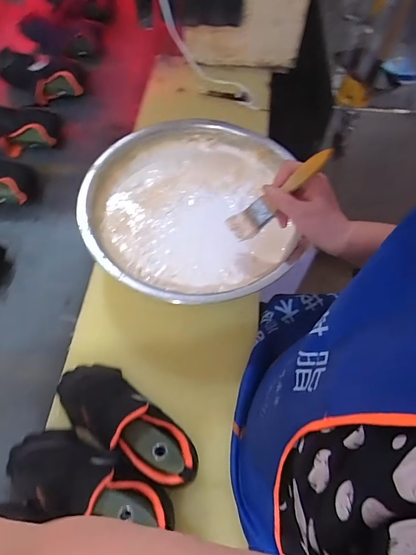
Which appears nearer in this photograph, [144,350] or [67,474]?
[67,474]

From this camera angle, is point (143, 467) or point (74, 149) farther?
point (74, 149)

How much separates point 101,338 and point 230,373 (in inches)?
7.52

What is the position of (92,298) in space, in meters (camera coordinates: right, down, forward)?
(-0.168, 0.030, 0.533)

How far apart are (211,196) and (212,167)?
0.209 ft

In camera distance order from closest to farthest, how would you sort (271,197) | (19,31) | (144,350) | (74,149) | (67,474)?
(67,474) → (271,197) → (144,350) → (74,149) → (19,31)

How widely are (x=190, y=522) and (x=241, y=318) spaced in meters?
0.267

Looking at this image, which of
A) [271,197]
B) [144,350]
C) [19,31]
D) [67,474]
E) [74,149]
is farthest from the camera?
[19,31]

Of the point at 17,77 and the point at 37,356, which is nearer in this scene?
the point at 37,356

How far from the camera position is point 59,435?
460 mm

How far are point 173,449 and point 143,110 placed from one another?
2.317 feet

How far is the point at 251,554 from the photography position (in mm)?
179

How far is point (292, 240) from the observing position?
1.702 ft

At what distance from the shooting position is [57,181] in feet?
2.488

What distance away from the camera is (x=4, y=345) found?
56.7 cm

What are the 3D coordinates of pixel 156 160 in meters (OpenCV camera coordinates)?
(-0.087, -0.197, 0.617)

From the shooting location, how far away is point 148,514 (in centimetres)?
36.3

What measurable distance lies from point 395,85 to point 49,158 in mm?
783

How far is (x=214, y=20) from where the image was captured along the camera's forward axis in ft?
3.209

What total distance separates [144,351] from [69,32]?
840 millimetres

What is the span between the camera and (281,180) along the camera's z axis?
1.521 ft

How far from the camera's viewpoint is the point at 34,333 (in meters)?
0.577

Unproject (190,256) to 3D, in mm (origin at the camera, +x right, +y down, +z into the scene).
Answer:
(-26, -31, 536)
